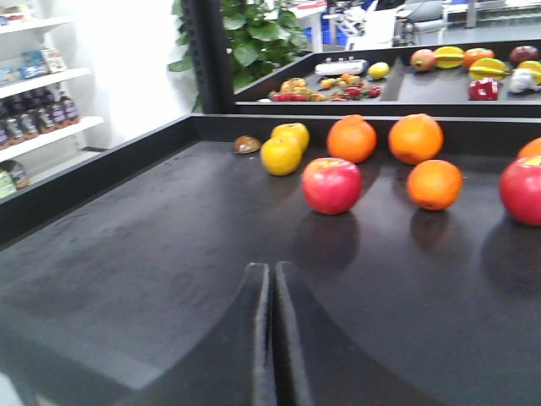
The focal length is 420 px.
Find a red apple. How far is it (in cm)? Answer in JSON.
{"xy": [331, 179], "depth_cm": 62.5}
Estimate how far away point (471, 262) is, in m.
0.54
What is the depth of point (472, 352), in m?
0.41
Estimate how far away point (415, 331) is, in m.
0.41
